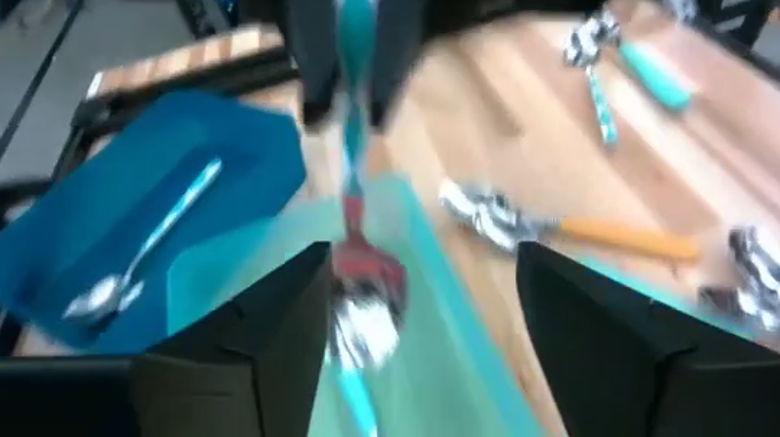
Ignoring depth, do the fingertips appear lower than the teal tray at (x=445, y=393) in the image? no
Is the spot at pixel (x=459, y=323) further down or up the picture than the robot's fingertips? down
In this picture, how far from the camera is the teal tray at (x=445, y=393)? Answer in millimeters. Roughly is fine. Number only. 302
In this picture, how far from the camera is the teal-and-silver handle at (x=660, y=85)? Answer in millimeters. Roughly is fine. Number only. 442
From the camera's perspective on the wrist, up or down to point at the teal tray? down
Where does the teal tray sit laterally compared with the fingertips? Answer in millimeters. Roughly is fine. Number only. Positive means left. -31
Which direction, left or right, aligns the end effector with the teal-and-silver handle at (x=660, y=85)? right
